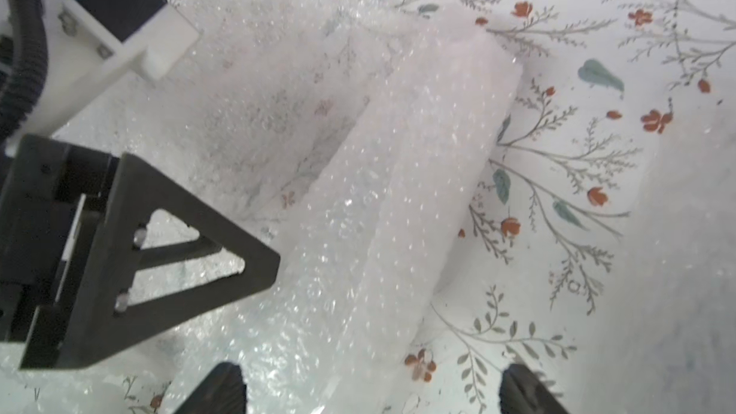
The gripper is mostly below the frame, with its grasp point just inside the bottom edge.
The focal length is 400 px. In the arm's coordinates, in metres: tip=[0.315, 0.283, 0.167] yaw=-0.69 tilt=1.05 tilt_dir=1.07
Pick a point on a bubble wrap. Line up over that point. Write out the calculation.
Bubble wrap: pixel (325, 118)
Where the gripper would land: (458, 411)
Offset right in the picture ≈ -0.088 m
Offset up in the picture ≈ 0.196 m
Picture right, in the arm's axes = (cos(yaw), sin(yaw)) = (cos(-0.69), sin(-0.69)) = (0.771, -0.637)
Picture up, in the arm's axes = (-sin(yaw), cos(yaw)) = (0.637, 0.771)
Move = offset right × picture right + offset up × picture up = -0.088 × (0.771, -0.637) + 0.196 × (0.637, 0.771) = (0.057, 0.207) m
New position = tip + move = (0.315, 0.283) + (0.057, 0.207) = (0.372, 0.490) m
Distance to move = √(0.057² + 0.207²) = 0.215 m
Lined up before moving (within 0.02 m)? 0.215 ≥ 0.02, so no
